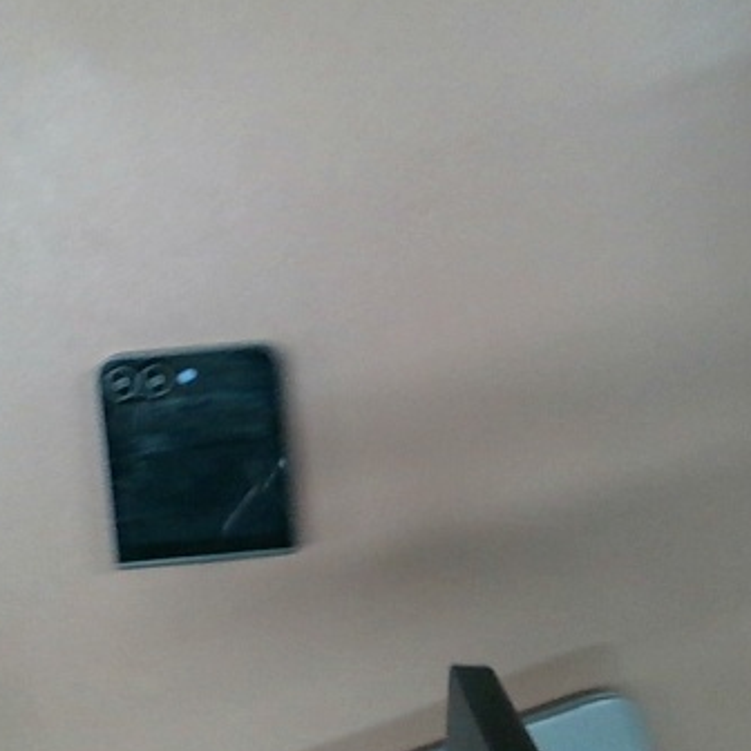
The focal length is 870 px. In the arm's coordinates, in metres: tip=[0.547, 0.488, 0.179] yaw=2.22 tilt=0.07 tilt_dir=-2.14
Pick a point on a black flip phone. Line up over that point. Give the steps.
Black flip phone: pixel (200, 481)
Spot straight below the gripper: (237, 498)
Gap right in the picture: about -0.015 m
Gap up in the picture: about 0.006 m
Picture right, in the arm's axes = (cos(yaw), sin(yaw)) = (cos(2.22), sin(2.22)) = (-0.605, 0.797)
Picture up, in the arm's axes = (-sin(yaw), cos(yaw)) = (-0.797, -0.605)
Move = gap right * picture right + gap up * picture up = -0.015 * (-0.605, 0.797) + 0.006 * (-0.797, -0.605) = (0.004, -0.016) m
Target = tip + move = (0.547, 0.488) + (0.004, -0.016) = (0.551, 0.472) m
Distance to move = sqrt(0.004^2 + (-0.016)^2) = 0.016 m
Lined up to begin with (within 0.02 m)? 0.016 < 0.02, so yes
